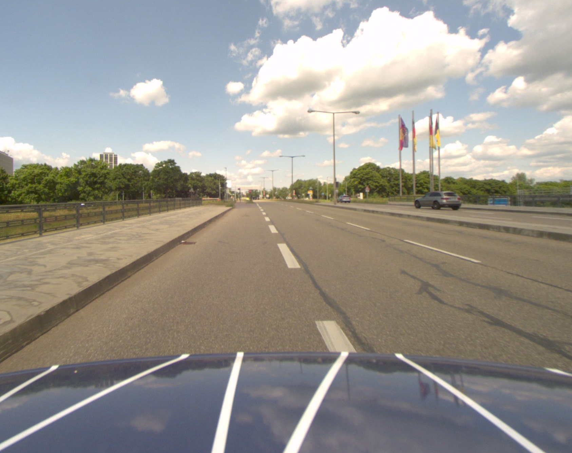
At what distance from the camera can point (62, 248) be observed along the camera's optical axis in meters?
8.01

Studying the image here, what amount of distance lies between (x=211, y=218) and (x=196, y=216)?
2.03 meters

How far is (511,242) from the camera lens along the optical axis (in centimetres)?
1010

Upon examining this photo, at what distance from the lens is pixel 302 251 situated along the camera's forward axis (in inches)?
360

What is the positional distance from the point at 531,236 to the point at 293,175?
197ft

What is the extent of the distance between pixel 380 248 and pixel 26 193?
84420 millimetres

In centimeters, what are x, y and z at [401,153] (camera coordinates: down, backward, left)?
(-1689, -7369, -2549)

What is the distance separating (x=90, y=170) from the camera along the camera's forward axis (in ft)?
220

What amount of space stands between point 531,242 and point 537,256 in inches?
89.3

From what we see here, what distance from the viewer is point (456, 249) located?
30.5 ft

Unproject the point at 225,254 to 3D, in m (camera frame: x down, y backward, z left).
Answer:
(0.78, -8.69, 1.75)

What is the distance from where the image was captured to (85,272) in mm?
5670

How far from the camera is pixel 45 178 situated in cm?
6527

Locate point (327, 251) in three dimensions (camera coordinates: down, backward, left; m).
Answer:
(0.68, -9.16, -1.10)

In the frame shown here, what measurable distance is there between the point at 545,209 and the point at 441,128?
1979 inches

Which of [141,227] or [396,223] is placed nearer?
[141,227]

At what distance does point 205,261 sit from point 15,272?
13.2 ft

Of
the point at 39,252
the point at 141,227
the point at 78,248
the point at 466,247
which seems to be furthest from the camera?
the point at 141,227

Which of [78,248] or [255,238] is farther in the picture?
[255,238]

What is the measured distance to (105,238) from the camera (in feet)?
32.6

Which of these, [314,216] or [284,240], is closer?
[284,240]

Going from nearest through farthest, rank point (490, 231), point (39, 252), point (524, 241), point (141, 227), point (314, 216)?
point (39, 252), point (524, 241), point (490, 231), point (141, 227), point (314, 216)

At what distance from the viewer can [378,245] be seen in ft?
33.0
